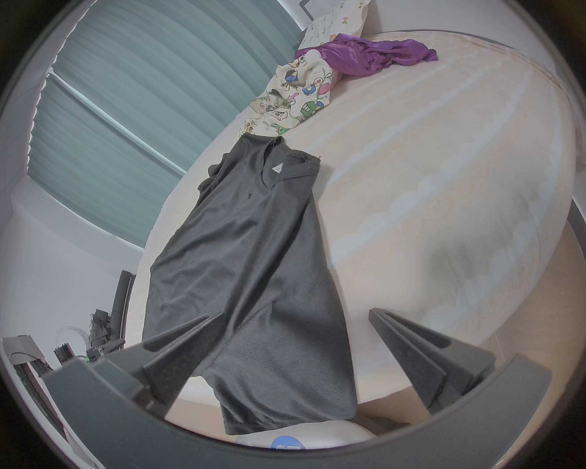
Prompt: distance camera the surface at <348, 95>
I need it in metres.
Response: 0.223m

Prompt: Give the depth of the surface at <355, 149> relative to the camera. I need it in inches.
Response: 6.1in

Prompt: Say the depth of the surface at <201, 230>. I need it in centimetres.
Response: 29.0cm

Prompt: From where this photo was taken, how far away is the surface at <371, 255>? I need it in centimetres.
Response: 10.3cm

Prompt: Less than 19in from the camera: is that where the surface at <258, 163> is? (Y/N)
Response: Y

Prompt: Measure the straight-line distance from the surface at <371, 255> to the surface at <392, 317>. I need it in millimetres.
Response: 44mm

